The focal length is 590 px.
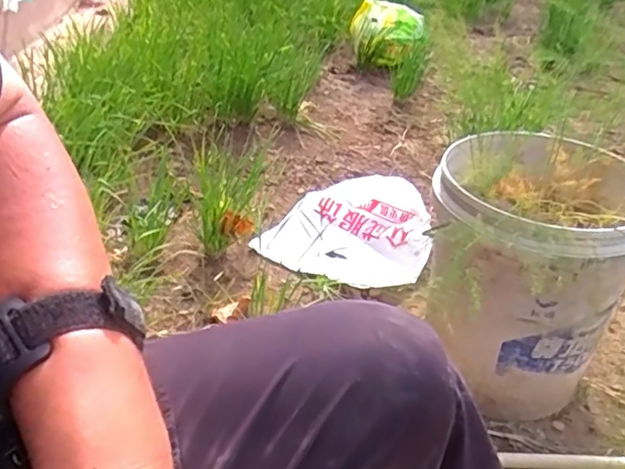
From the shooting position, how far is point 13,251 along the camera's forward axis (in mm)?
284

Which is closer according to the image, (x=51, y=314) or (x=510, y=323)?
(x=51, y=314)

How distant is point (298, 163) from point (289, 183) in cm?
11.0

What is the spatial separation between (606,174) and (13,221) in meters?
0.807

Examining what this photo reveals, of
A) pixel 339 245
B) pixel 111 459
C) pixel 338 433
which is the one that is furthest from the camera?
pixel 339 245

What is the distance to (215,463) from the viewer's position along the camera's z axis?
0.324m

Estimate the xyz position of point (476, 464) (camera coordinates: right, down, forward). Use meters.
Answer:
(0.121, 0.170, 0.428)

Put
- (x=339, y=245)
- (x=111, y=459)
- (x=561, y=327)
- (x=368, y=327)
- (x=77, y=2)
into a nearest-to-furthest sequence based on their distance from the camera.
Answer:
1. (x=111, y=459)
2. (x=368, y=327)
3. (x=561, y=327)
4. (x=339, y=245)
5. (x=77, y=2)

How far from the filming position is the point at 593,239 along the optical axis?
27.03 inches

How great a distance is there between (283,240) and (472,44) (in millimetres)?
1888

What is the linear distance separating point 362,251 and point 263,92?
721 millimetres

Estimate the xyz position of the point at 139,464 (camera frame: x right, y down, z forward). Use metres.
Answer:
(-0.071, 0.094, 0.247)

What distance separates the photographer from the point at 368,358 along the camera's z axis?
0.351 meters

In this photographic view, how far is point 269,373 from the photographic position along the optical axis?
1.165 feet

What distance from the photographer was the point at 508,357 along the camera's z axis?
2.671 feet

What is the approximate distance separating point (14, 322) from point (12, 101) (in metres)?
0.120

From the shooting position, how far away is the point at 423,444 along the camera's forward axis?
36.1 centimetres

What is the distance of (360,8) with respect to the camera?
7.624 feet

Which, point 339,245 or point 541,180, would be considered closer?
point 541,180

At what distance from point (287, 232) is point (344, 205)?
0.177m

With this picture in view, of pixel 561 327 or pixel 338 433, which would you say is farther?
pixel 561 327

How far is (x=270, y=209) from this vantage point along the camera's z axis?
139.2 centimetres

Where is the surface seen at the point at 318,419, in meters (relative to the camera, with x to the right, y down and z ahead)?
(0.004, 0.104, 0.333)
